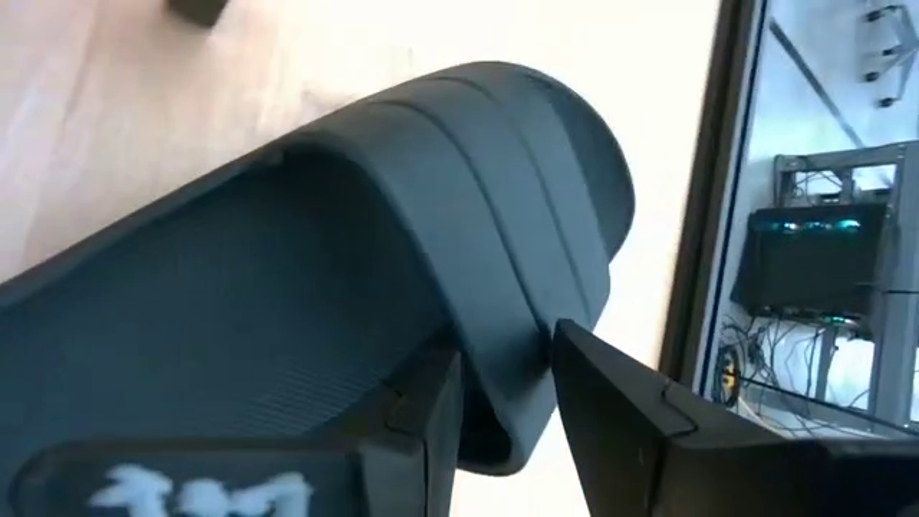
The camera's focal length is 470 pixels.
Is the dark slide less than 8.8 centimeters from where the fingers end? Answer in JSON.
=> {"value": true}
